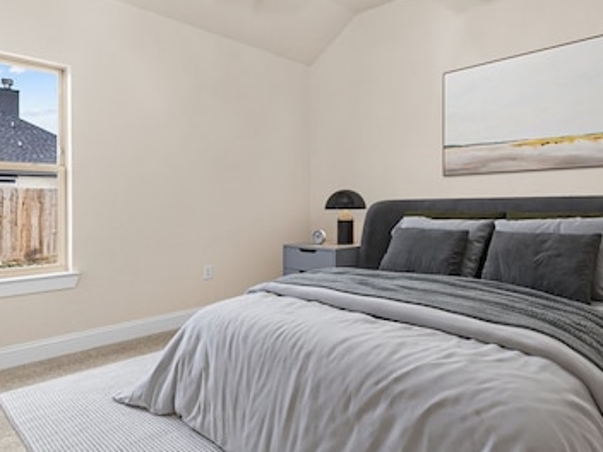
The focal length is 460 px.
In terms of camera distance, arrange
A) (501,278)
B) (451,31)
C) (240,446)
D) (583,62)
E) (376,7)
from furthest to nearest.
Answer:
(376,7) → (451,31) → (583,62) → (501,278) → (240,446)

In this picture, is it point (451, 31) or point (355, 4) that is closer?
point (451, 31)

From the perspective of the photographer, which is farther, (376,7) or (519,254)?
(376,7)

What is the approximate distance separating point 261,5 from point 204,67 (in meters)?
0.73

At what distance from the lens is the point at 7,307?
3.47 meters

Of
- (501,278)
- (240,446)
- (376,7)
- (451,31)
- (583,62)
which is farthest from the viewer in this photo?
(376,7)

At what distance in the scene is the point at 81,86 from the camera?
3671 mm

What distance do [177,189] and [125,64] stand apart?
3.42 ft

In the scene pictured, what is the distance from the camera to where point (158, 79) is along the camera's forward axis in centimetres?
400

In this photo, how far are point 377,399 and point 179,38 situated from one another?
3625mm

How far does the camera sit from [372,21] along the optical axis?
4.22 metres

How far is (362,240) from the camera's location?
3.93 m

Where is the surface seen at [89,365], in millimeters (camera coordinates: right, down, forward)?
(-1348, 918, 3429)

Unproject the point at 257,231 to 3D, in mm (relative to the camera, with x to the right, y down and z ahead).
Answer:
(-373, 47, 4649)

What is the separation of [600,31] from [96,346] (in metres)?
4.27

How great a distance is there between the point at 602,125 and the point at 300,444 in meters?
2.69

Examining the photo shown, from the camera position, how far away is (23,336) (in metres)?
3.54

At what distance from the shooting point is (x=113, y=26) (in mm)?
3774

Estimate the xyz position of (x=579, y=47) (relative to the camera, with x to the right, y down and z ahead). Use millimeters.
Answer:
(1924, -1243, 2793)

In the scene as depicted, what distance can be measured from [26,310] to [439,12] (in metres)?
3.80

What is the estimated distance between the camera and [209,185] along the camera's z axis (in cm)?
433

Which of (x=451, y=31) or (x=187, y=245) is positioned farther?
(x=187, y=245)

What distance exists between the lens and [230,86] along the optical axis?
438 cm
